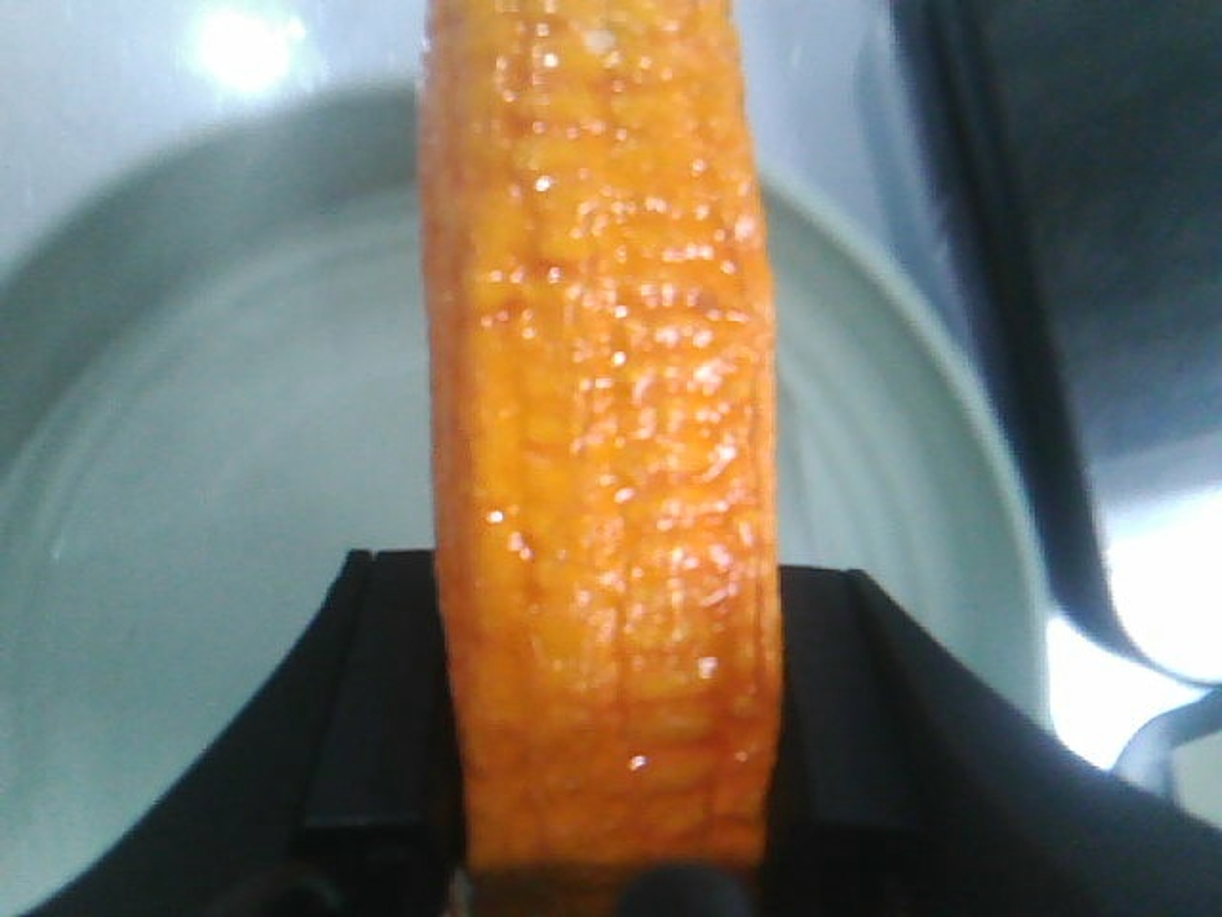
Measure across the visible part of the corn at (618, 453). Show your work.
Physical size ≈ 3.2 cm
Edges: (434, 462), (774, 447)
Apparent size = sqrt((774 - 434)^2 + (462 - 447)^2) = 340 px
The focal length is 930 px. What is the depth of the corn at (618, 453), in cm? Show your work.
Distance = focal length * physical size / apparent size = 930 * 3.2 / 340 = 8.8 cm
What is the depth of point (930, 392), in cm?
16.0
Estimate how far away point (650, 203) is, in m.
0.085
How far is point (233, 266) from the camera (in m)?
0.164
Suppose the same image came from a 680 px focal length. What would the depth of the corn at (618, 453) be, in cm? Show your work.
Distance = focal length * physical size / apparent size = 680 * 3.2 / 340 = 6.4 cm
